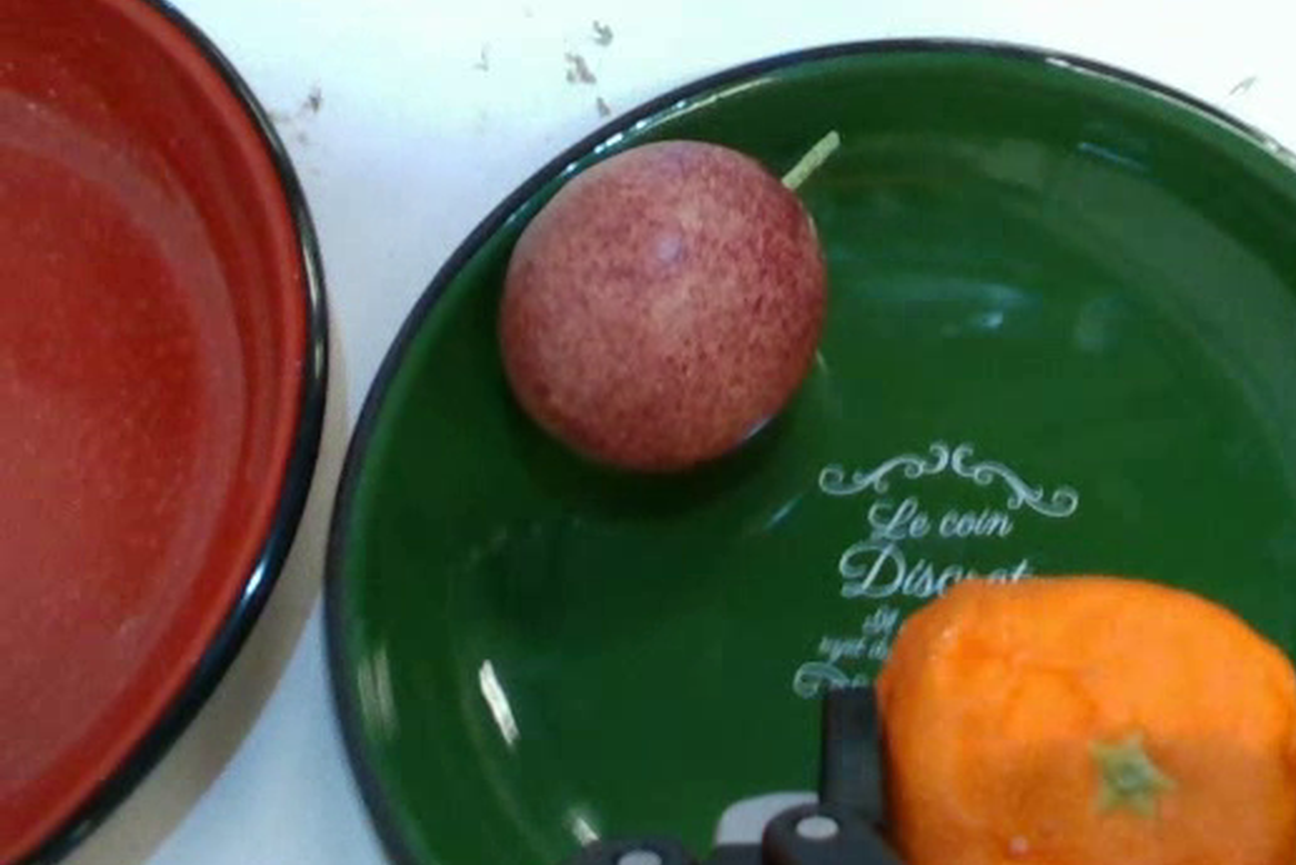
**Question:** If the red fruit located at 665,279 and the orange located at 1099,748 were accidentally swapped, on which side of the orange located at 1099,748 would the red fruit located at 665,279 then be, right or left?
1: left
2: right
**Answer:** 2

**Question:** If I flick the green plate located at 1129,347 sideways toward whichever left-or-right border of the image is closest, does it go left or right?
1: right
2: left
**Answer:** 1

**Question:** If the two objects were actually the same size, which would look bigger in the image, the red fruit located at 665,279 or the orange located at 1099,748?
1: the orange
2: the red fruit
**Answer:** 1

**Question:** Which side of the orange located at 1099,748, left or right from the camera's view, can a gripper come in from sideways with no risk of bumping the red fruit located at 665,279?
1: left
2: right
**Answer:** 2

